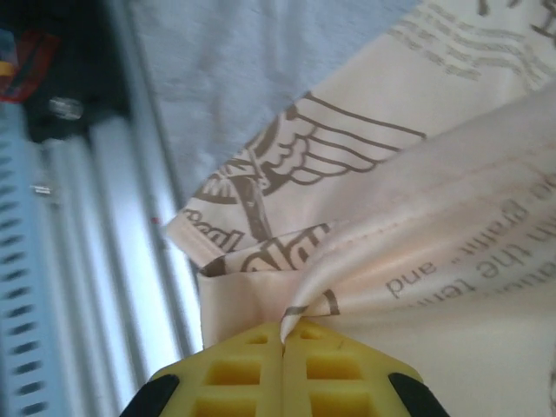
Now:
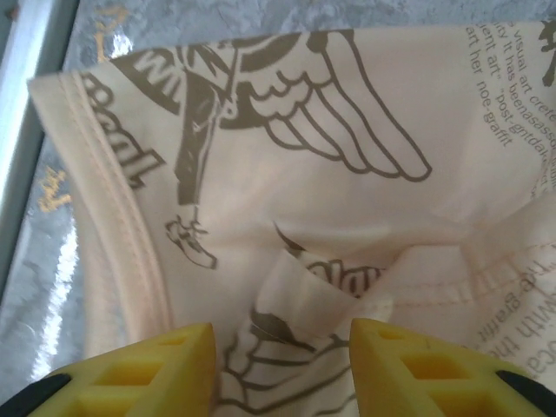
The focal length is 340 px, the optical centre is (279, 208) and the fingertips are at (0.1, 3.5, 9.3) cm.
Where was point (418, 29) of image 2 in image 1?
[355, 58]
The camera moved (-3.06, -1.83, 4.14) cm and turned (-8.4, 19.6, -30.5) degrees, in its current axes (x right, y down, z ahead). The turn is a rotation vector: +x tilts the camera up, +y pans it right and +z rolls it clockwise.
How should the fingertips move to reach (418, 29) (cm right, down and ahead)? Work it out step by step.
Match in image 1: (355, 58)
Lens distortion: small
Without the rotation = (355, 58) rotated by (8.4, -19.6, 30.5) degrees = (323, 38)
Shift in x = 323 - 418 = -95 px
Pixels from centre = 323 - 279 = 44 px
Depth = (focal length * move right - pixels from centre * move ahead) / shift = (340 * (-3.06) - 44 * 4.14) / (-95) = (-1040.4 - 182.16) / (-95) = -1222.56 / (-95) = 12.9 cm
Right of the camera = (x - centre x) * depth / focal length = (418 - 279) * 12.9 / 340 = 5.3 cm
Down from the camera = (y - centre y) * depth / focal length = (29 - 208) * 12.9 / 340 = -6.8 cm
From the fingertips = (right, down, depth) - fingertips = (5.3, -6.8, 12.9) - (0.1, 3.5, 9.3) = (5.2, -10.3, 3.6) cm
Would the fingertips close on that exact spot? no
